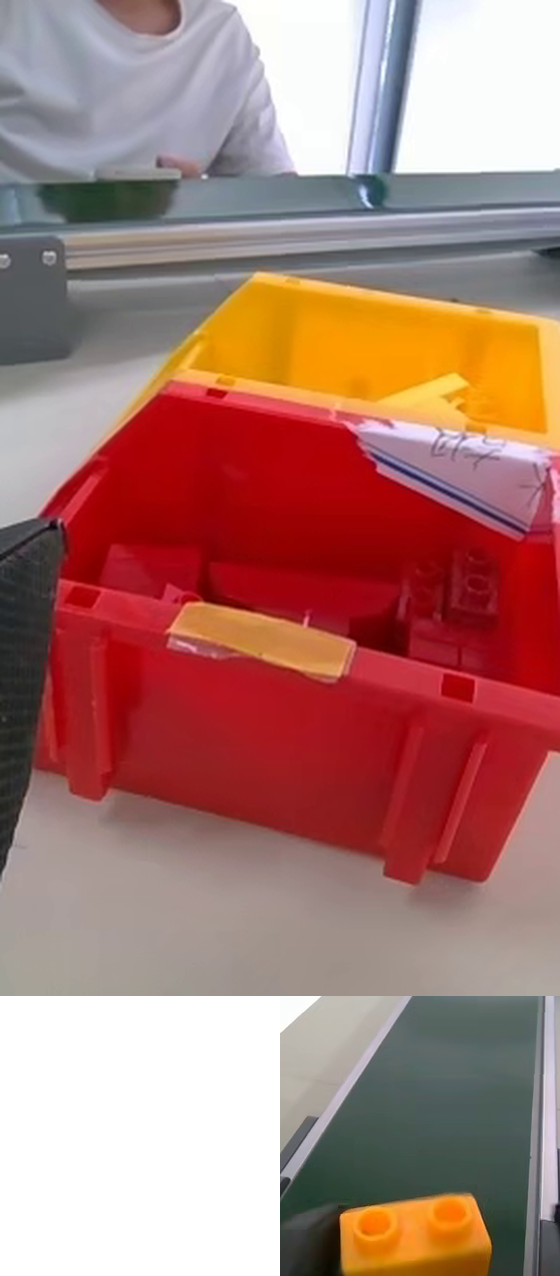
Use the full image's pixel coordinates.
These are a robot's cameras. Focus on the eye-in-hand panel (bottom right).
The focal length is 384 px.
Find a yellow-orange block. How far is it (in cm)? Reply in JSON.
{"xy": [414, 1263], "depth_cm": 8.3}
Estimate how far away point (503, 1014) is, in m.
0.22
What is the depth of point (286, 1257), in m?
0.08
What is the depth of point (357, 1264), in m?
0.08
